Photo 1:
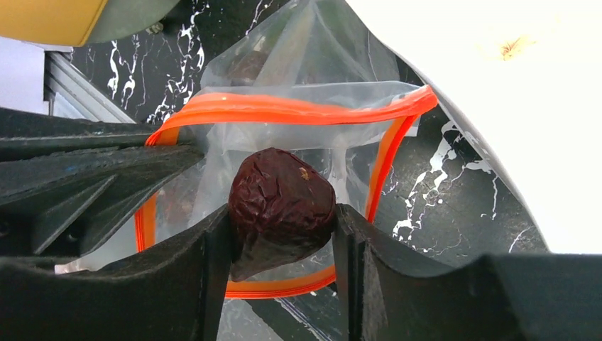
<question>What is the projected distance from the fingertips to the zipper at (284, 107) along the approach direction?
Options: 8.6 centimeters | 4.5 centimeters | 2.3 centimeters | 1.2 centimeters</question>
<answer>1.2 centimeters</answer>
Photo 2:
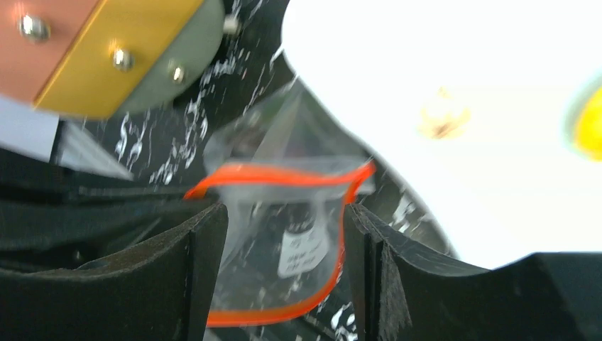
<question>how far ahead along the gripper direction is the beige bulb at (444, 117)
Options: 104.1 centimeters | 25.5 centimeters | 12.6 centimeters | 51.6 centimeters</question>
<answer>12.6 centimeters</answer>
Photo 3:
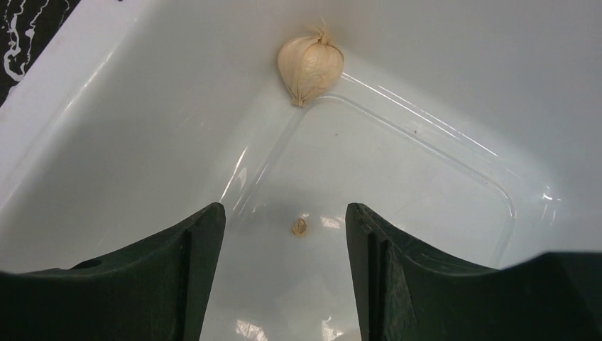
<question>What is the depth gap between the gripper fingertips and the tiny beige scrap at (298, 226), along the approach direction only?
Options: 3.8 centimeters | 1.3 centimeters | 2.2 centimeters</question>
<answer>3.8 centimeters</answer>
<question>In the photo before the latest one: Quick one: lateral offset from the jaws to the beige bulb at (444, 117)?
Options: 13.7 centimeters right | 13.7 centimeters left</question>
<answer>13.7 centimeters right</answer>
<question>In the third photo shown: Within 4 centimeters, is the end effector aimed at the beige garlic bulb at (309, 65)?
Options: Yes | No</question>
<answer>Yes</answer>
